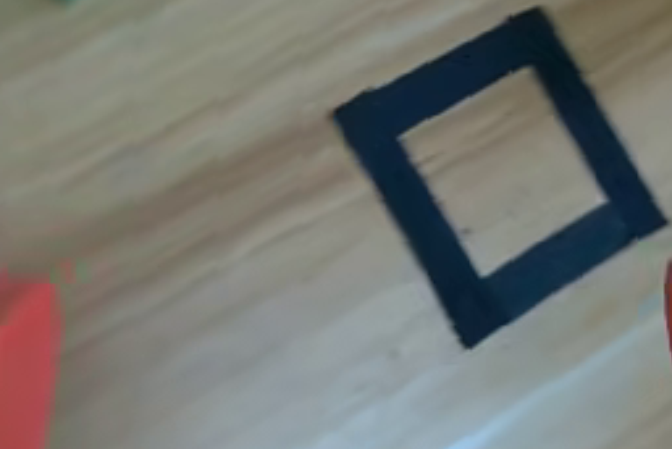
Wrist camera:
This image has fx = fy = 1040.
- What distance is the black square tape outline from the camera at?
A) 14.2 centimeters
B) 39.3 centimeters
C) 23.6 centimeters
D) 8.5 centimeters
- B) 39.3 centimeters
